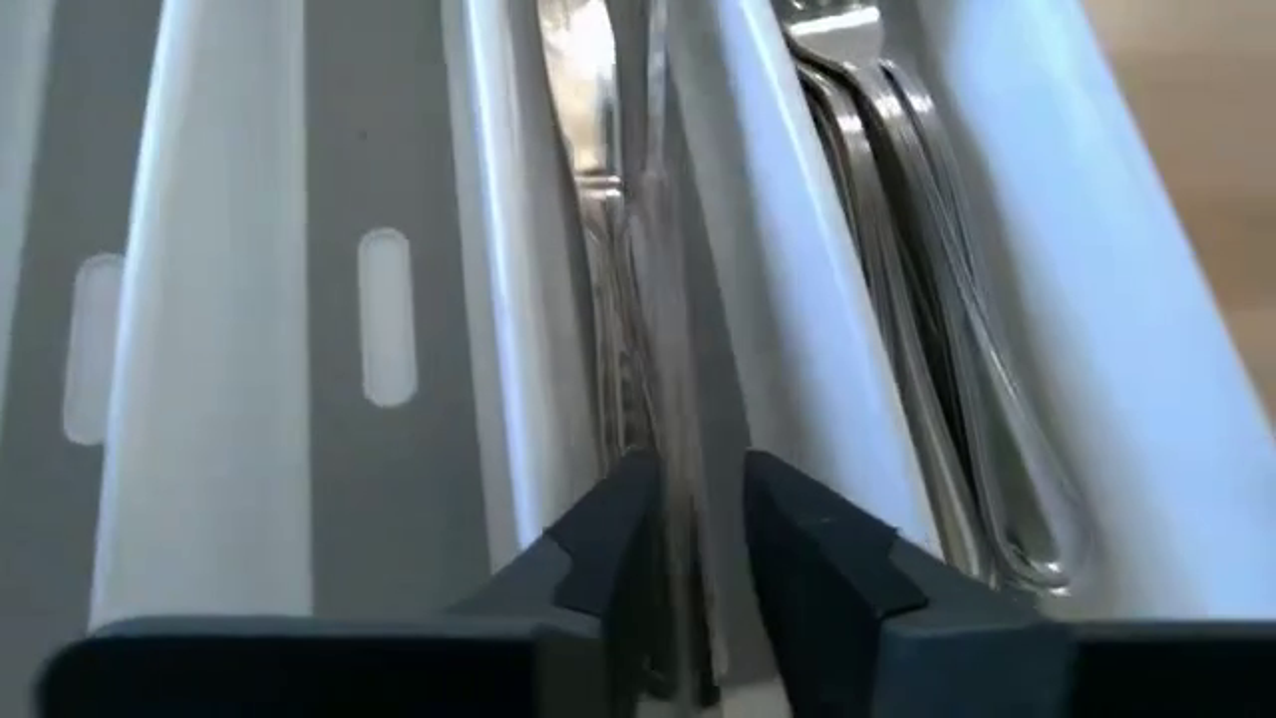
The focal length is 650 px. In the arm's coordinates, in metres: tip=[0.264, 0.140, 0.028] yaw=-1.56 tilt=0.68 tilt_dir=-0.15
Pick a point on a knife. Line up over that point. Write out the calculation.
Knife: at (601, 222)
Going straight down, the gripper lands at: (690, 485)
Gap right in the picture ~ -0.017 m
Gap up in the picture ~ 0.054 m
Picture right, in the arm's axes = (cos(yaw), sin(yaw)) = (cos(-1.56), sin(-1.56)) = (0.011, -1.000)
Picture up, in the arm's axes = (-sin(yaw), cos(yaw)) = (1.000, 0.011)
Move = gap right * picture right + gap up * picture up = -0.017 * (0.011, -1.000) + 0.054 * (1.000, 0.011) = (0.054, 0.018) m
Target = tip + move = (0.264, 0.140) + (0.054, 0.018) = (0.318, 0.158) m
Distance to move = sqrt(0.054**2 + 0.018**2) = 0.057 m
Lined up before moving (within 0.02 m)? 0.057 >= 0.02, so no
